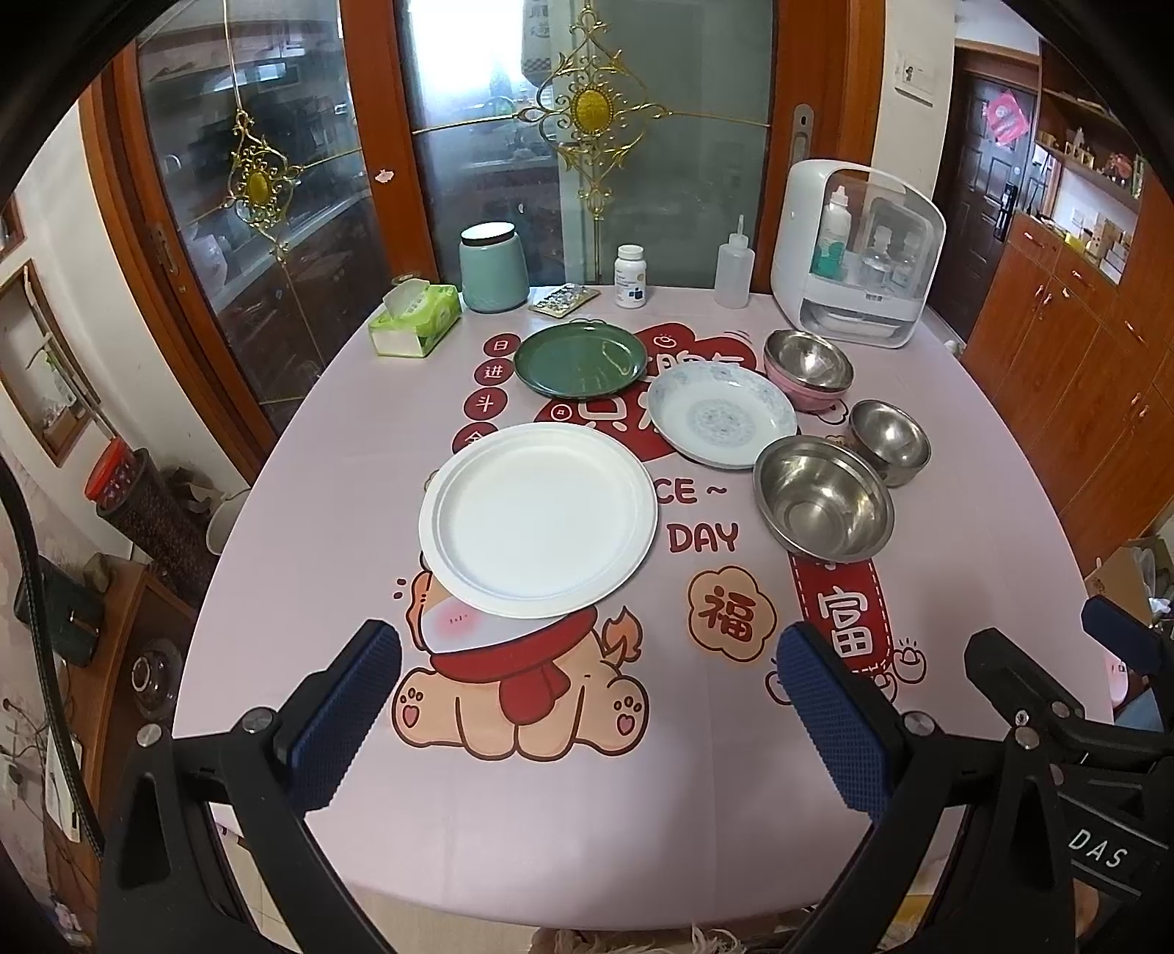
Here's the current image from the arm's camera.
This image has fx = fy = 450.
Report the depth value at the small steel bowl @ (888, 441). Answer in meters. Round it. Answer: That's 0.44 meters.
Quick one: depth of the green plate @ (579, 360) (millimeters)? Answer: 591 millimeters or so.
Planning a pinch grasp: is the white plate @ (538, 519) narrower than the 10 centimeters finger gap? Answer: Nope.
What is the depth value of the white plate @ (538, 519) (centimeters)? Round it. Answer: About 44 centimeters from the camera.
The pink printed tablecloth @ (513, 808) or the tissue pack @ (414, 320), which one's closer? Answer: The pink printed tablecloth is in front.
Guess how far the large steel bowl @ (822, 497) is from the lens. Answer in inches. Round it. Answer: It's 17 inches away.
